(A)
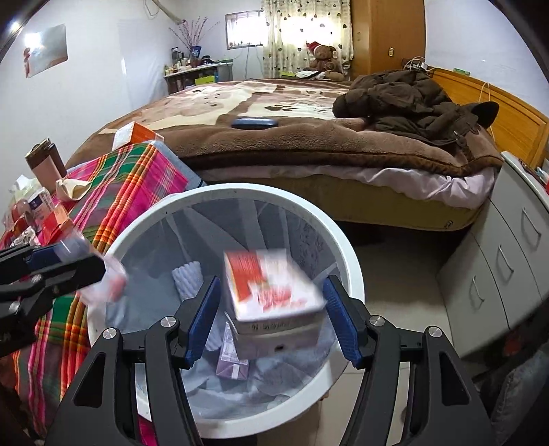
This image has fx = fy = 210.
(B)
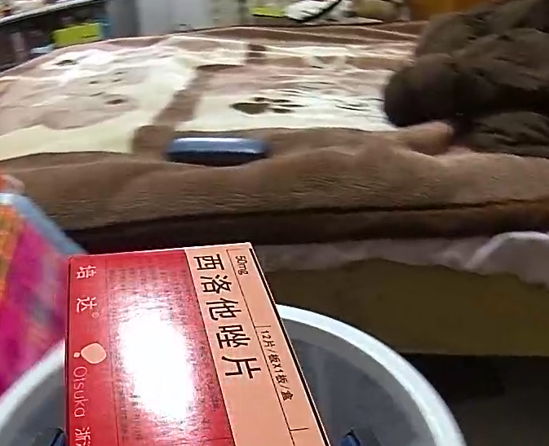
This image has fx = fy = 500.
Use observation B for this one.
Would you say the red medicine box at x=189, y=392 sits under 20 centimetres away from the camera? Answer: Yes.
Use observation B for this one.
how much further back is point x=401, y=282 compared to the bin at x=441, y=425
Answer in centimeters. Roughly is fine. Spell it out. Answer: Thirty-six centimetres.
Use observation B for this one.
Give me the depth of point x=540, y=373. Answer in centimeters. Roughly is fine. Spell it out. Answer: Eighty-seven centimetres.
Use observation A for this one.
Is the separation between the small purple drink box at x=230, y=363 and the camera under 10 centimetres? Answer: No.
